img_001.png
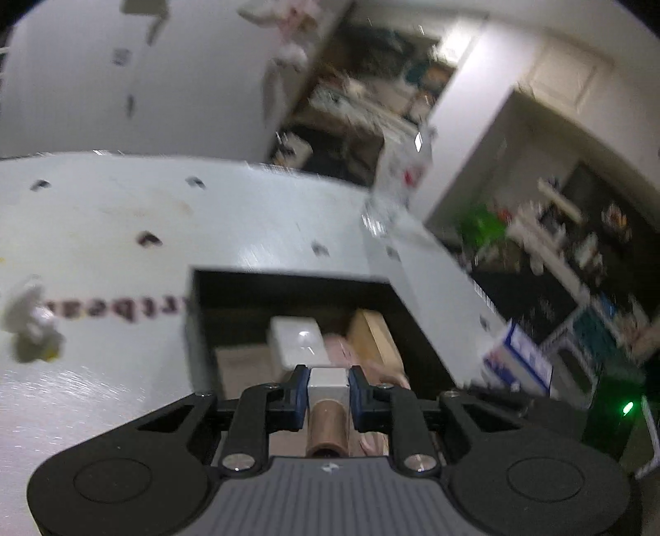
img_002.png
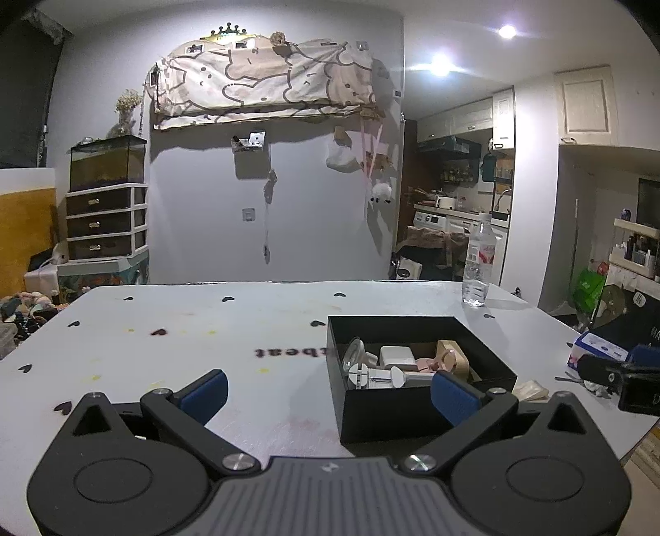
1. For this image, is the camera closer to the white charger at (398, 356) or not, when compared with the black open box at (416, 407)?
No
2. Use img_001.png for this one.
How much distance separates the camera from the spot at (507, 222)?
Roughly 1.697 m
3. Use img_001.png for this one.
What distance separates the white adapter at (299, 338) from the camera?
Roughly 0.261 m
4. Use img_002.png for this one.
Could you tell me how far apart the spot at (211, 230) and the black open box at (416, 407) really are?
Roughly 1.202 m
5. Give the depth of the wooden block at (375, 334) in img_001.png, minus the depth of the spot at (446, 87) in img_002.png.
-1.638 m
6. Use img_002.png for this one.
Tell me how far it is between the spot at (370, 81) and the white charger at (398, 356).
Roughly 1.221 m
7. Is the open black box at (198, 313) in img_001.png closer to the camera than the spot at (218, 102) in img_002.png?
Yes
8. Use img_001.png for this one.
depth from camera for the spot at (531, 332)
Roughly 1.323 m
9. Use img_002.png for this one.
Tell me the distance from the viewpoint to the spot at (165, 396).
Roughly 0.089 m
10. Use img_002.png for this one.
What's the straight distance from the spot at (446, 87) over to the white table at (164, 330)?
Roughly 2.604 m
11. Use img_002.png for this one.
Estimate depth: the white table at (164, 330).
Roughly 0.495 m
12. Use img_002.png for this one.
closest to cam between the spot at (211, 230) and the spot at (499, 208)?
The spot at (211, 230)
